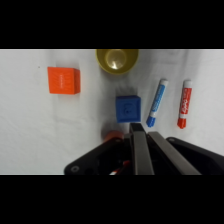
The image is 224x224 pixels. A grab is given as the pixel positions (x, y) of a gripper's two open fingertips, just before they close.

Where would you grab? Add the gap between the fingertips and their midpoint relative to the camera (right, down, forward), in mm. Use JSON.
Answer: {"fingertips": [[148, 102], [162, 105]], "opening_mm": 38, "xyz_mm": [116, -25, 325]}

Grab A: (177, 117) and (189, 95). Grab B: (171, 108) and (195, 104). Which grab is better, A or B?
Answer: B

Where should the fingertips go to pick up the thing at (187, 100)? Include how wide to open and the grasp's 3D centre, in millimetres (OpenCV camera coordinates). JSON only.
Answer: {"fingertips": [[176, 105], [190, 105]], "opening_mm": 39, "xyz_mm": [192, -22, 326]}

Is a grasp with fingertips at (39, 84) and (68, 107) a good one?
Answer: No

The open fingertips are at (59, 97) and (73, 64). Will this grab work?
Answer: Yes

